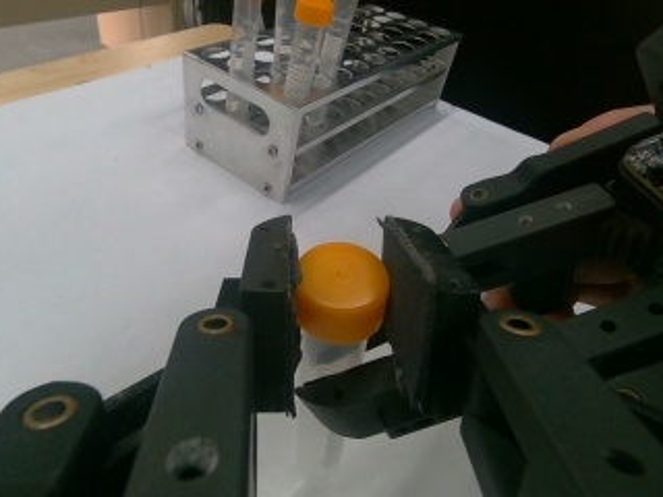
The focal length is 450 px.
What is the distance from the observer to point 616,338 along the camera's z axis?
0.091 meters

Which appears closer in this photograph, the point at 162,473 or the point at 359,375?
the point at 162,473

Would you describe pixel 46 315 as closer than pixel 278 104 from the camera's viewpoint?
Yes

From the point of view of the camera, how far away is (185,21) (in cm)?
167.2

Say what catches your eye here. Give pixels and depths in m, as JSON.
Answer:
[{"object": "orange cap", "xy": [340, 288], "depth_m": 0.099}]

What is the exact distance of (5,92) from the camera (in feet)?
1.280

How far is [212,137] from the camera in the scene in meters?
0.322

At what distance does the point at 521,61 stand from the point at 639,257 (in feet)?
2.950

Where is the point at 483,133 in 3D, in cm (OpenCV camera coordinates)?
(14.5, -11.1, 44.6)

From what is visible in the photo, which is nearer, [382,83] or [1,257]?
[1,257]

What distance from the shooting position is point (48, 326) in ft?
0.690

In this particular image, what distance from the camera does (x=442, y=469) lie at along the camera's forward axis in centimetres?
20.0

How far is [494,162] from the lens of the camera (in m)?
0.406

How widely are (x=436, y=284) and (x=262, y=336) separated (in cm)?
3.2

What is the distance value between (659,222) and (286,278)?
0.306 ft

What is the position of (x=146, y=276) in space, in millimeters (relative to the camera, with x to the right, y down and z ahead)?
(-105, 16, 245)

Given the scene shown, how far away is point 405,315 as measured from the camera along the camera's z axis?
3.65 inches

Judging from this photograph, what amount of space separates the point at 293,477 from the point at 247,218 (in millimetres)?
166
